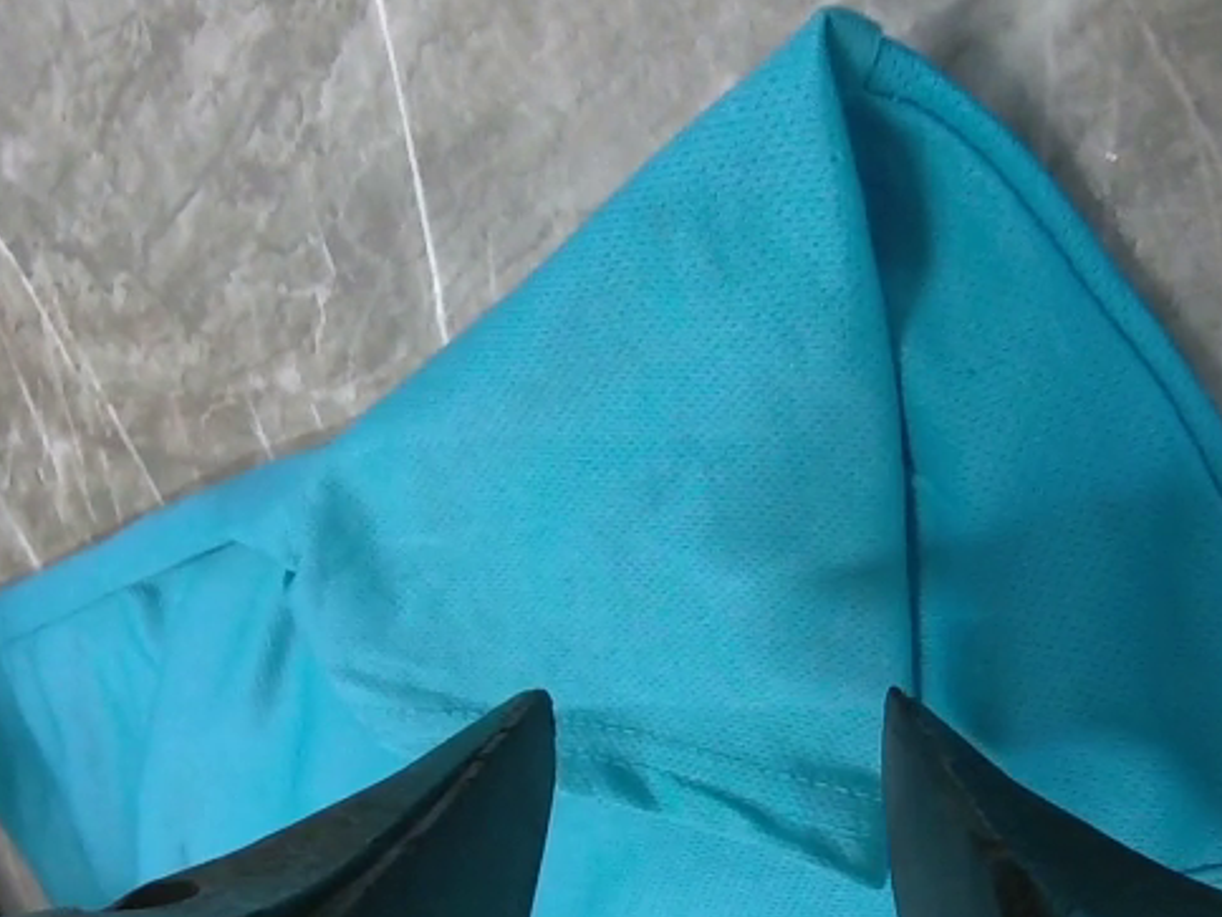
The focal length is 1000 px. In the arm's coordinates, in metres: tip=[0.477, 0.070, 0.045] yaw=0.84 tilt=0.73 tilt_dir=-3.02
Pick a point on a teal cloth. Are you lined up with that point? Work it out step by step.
Teal cloth: pixel (834, 425)
Spot straight below the gripper: (789, 660)
Error right in the image ≈ 0.008 m
Error up in the image ≈ 0.041 m
Image right, in the arm's axes = (cos(yaw), sin(yaw)) = (cos(0.84), sin(0.84)) = (0.667, 0.745)
Image up, in the arm's axes = (-sin(yaw), cos(yaw)) = (-0.745, 0.667)
Move = error right * image right + error up * image up = 0.008 * (0.667, 0.745) + 0.041 * (-0.745, 0.667) = (-0.025, 0.033) m
Target = tip + move = (0.477, 0.070) + (-0.025, 0.033) = (0.452, 0.103) m
Length of the move = sqrt((-0.025)^2 + 0.033^2) = 0.041 m
Lined up (within 0.02 m)? 0.041 >= 0.02, so no
